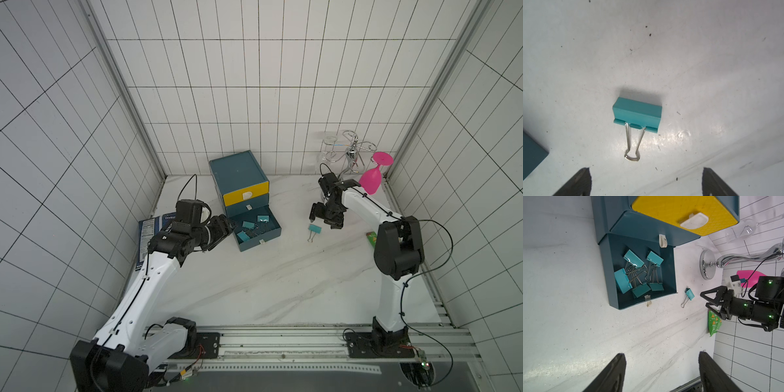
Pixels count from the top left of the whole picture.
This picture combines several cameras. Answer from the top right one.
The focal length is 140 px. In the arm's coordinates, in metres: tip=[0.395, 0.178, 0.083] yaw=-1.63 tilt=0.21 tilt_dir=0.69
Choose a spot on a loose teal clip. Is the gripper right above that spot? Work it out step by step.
Loose teal clip: at (637, 112)
Spot straight below the gripper: (654, 131)
Offset right in the picture ≈ -0.018 m
Offset up in the picture ≈ 0.022 m
Picture right, in the arm's axes = (cos(yaw), sin(yaw)) = (cos(-1.63), sin(-1.63)) = (-0.059, -0.998)
Picture up, in the arm's axes = (-sin(yaw), cos(yaw)) = (0.998, -0.059)
Move = offset right * picture right + offset up * picture up = -0.018 * (-0.059, -0.998) + 0.022 * (0.998, -0.059) = (0.023, 0.017) m
Goal = tip + move = (0.395, 0.178) + (0.023, 0.017) = (0.418, 0.195) m
Length of the move = sqrt(0.023^2 + 0.017^2) = 0.029 m
Lined up (within 0.02 m)? 0.029 >= 0.02, so no
